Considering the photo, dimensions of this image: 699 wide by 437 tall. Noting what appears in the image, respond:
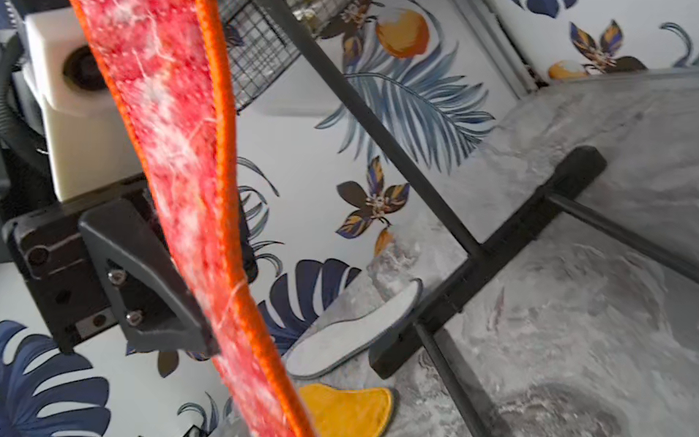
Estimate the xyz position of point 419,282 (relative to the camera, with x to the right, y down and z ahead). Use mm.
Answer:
(79, 66, 548)

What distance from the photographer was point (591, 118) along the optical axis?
57.7 cm

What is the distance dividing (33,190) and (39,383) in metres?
0.518

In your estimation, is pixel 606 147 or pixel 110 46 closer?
pixel 110 46

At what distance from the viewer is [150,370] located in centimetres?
73.7

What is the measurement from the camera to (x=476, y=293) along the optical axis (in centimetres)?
50.6

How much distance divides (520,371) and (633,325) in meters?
0.094

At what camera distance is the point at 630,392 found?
1.043 feet

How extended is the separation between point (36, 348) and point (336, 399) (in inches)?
17.09

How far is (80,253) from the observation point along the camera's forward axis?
0.223 meters

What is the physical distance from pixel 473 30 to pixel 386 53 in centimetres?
14.9

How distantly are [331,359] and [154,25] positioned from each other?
1.696 ft

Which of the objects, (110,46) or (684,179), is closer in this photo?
(110,46)

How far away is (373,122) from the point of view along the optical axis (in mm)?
449

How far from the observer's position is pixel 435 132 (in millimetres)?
789

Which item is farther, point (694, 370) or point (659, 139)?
point (659, 139)

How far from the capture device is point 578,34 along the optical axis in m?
0.654

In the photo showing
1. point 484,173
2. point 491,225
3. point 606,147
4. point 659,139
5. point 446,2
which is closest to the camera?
point 659,139

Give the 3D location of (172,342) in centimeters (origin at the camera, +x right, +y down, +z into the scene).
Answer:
(-7.3, 4.8, 20.7)

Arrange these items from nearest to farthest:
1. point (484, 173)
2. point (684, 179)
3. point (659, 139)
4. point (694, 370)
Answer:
point (694, 370) → point (684, 179) → point (659, 139) → point (484, 173)

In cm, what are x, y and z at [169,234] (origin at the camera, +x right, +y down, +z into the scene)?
(-6.6, 0.5, 18.3)

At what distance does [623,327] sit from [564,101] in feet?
1.253

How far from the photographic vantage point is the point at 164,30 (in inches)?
6.08
